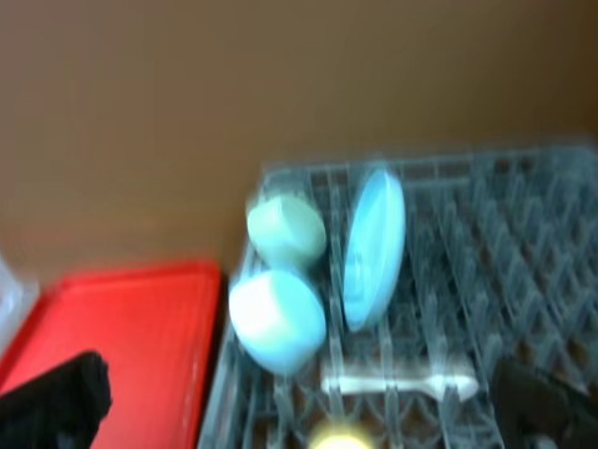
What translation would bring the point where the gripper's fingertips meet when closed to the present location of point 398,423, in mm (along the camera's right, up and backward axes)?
(101, -168, -316)

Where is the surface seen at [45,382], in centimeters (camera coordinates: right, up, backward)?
(-4.7, -2.9, -7.4)

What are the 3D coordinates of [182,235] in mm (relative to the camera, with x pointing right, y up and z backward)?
(-207, -19, -720)

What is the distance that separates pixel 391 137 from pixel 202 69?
0.305 m

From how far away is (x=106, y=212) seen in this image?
775mm

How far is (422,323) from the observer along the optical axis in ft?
1.622

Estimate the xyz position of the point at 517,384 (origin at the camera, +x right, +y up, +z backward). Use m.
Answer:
(0.046, -0.033, -0.084)

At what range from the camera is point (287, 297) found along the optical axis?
1.394 ft

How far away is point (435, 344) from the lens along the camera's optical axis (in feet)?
1.535

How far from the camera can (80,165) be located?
0.705m

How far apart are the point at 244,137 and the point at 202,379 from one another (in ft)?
1.204

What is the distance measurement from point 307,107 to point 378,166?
0.466 feet

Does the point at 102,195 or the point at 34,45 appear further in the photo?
the point at 102,195

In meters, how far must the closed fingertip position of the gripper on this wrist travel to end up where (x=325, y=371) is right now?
0.400

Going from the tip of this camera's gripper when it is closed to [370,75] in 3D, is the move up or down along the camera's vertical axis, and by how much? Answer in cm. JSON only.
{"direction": "up", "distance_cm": 24.7}

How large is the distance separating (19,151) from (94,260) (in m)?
0.226

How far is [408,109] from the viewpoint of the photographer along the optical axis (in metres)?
0.608

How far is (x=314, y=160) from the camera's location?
2.209 ft

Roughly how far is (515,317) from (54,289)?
0.675 m

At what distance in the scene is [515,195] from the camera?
601 millimetres

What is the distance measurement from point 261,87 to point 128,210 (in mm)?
361

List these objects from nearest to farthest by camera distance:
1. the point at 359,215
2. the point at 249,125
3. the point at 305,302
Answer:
the point at 305,302 < the point at 359,215 < the point at 249,125

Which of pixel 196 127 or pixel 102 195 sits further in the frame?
pixel 102 195

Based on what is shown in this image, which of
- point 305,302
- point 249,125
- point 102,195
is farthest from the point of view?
point 102,195

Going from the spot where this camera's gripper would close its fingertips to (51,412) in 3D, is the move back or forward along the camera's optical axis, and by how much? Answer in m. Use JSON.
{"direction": "back", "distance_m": 0.021}

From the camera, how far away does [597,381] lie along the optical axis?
405 millimetres

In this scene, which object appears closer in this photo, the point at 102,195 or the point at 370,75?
the point at 370,75
